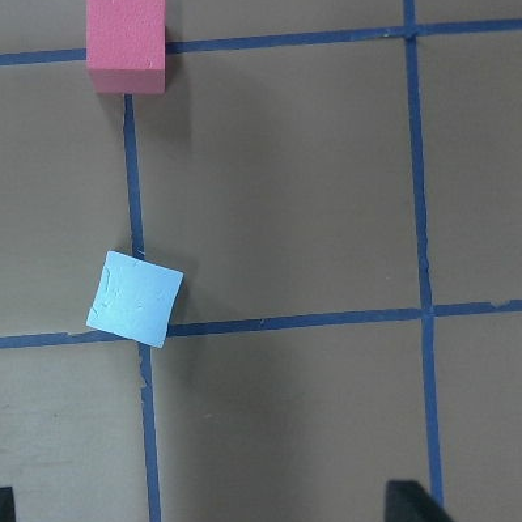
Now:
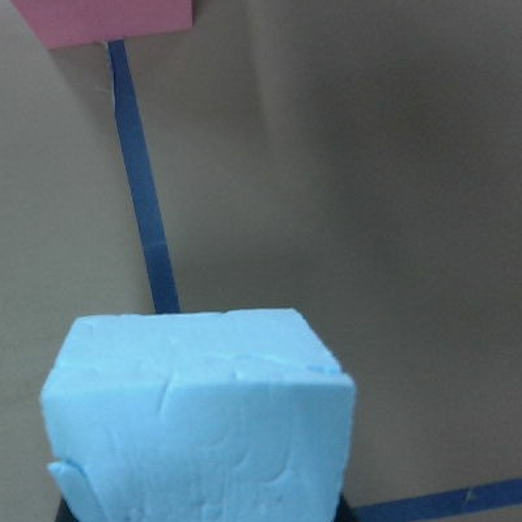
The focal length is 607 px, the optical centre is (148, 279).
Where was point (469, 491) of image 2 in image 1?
[262, 320]
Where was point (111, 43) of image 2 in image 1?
[126, 95]
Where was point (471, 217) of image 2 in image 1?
[277, 196]
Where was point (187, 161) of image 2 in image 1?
[154, 154]
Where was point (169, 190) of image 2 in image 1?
[144, 166]
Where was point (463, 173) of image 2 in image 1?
[276, 176]
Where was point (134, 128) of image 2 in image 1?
[131, 135]
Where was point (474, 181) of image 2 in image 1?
[280, 180]
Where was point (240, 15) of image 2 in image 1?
[186, 90]
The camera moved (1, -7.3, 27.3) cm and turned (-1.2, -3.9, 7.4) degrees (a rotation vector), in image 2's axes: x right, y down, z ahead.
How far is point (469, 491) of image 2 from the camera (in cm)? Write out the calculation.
In image 1: (262, 320)
Lens distortion: small
With the camera's turn undone = (262, 320) rotated by (1.2, 3.9, -7.4) degrees = (309, 290)
Disparity in y = 290 - 491 = -201 px
Pixels from centre = 290 - 279 = 11 px
Depth = (focal length * move down - pixels from centre * move ahead) / disparity = (607 * (-7.3) - 11 * 27.3) / (-201) = (-4431.1 - 300.3) / (-201) = -4731.4 / (-201) = 23.5 cm
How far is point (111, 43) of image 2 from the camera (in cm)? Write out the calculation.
In image 1: (126, 95)
Lens distortion: small
With the camera's turn undone = (126, 95) rotated by (1.2, 3.9, -7.4) degrees = (143, 83)
Disparity in y = 83 - 43 = 40 px
Pixels from centre = 83 - 279 = -196 px
Depth = (focal length * move down - pixels from centre * move ahead) / disparity = (607 * (-7.3) - (-196) * 27.3) / 40 = (-4431.1 - (-5350.8)) / 40 = 919.7 / 40 = 23.0 cm
